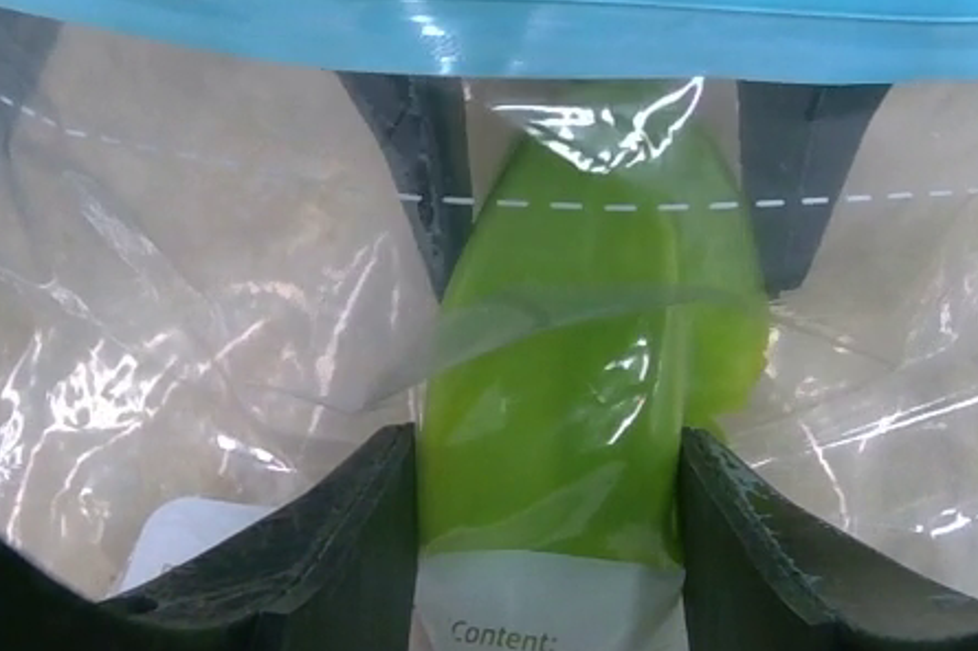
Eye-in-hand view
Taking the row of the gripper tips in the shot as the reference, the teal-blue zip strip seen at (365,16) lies above it.
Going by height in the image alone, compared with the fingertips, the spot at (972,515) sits lower.
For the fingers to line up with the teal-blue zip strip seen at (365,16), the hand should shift 0.02 m to the left.
